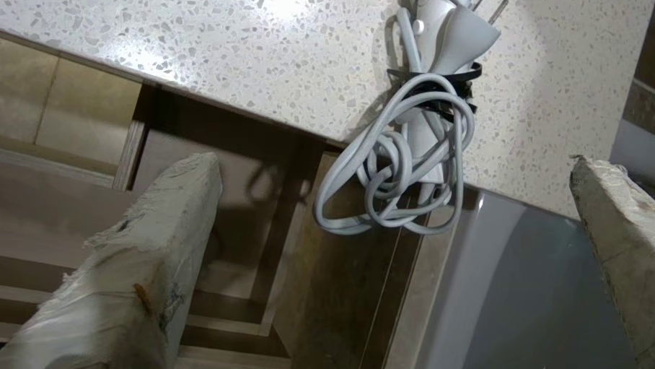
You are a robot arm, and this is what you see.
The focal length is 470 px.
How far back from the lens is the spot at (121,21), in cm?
The depth of the spot at (121,21) is 23.6 centimetres.
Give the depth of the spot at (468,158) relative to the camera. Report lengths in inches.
From where the picture was taken, the spot at (468,158) is about 12.3 inches away.
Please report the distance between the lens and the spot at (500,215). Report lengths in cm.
The estimated depth of the spot at (500,215) from the camera is 59.9 centimetres.
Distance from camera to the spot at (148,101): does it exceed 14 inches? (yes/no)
Yes
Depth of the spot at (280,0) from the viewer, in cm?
The camera sees the spot at (280,0) at a depth of 26.0 centimetres.
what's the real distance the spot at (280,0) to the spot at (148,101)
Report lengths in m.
Measured point to point, the spot at (280,0) and the spot at (148,101) are 0.454 metres apart.
